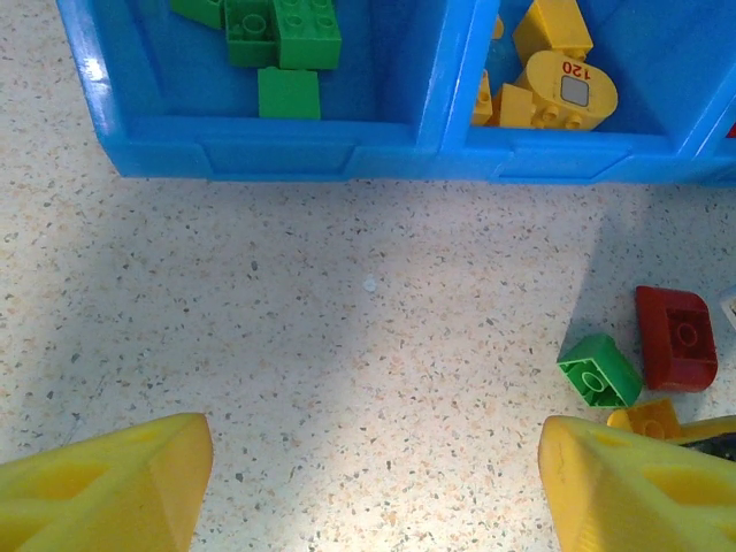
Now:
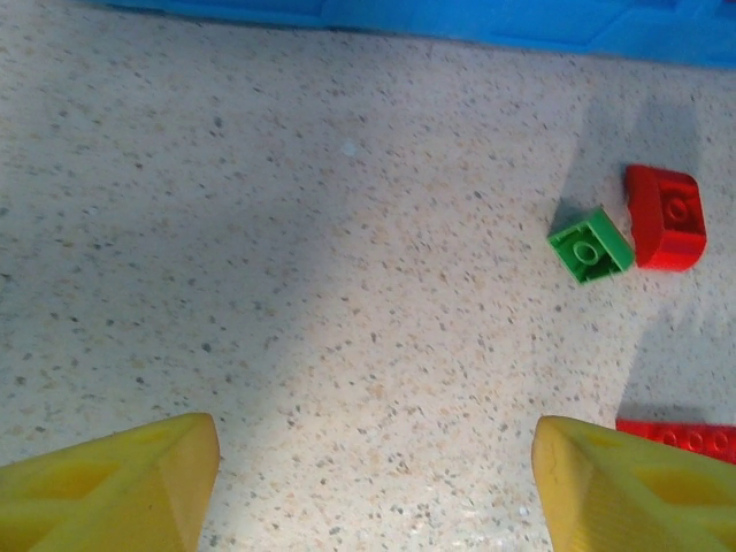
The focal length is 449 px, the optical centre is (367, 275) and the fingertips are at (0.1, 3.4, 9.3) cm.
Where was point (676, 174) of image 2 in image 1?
[685, 295]
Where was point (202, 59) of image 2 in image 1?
[242, 207]
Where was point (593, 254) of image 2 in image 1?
[600, 384]
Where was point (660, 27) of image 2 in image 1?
[663, 166]
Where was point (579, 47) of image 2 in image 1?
[586, 180]
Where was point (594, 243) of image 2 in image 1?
[599, 376]
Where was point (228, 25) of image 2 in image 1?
[265, 182]
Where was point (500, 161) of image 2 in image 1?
[512, 287]
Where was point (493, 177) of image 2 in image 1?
[505, 303]
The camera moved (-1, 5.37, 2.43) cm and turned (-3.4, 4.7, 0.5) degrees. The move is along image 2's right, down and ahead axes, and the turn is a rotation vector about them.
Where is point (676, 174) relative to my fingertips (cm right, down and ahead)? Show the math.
Same point in image 1: (685, 295)
Lens distortion: small
Corrected for the turn = (685, 295) rotated by (3.4, -4.7, -0.5) degrees = (632, 266)
Parallax in y = 266 - 174 = 92 px
Pixels from centre = 266 - 275 = -9 px
Depth = (focal length * move down - pixels from centre * move ahead) / parallax = (449 * 5.37 - (-9) * 2.43) / 92 = (2411.13 - (-21.87)) / 92 = 2433 / 92 = 26.4 cm
Right of the camera ≈ 18.4 cm
Down from the camera ≈ -6.0 cm
Offset = (right, down, depth) - fingertips = (18.4, -6.0, 26.4) - (0.1, 3.4, 9.3) = (18.3, -9.4, 17.1) cm
Between the fingers? no
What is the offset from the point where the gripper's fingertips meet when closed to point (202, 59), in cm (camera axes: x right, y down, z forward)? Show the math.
Same point in image 1: (242, 207)
Lens distortion: small
Corrected for the turn = (242, 207) rotated by (3.4, -4.7, -0.5) degrees = (199, 179)
Parallax in y = 179 - 59 = 120 px
Pixels from centre = 179 - 275 = -96 px
Depth = (focal length * move down - pixels from centre * move ahead) / parallax = (449 * 5.37 - (-96) * 2.43) / 120 = (2411.13 - (-233.28)) / 120 = 2644.41 / 120 = 22.0 cm
Right of the camera ≈ -8.2 cm
Down from the camera ≈ -10.7 cm
Offset = (right, down, depth) - fingertips = (-8.2, -10.7, 22.0) - (0.1, 3.4, 9.3) = (-8.3, -14.1, 12.7) cm
Between the fingers? no
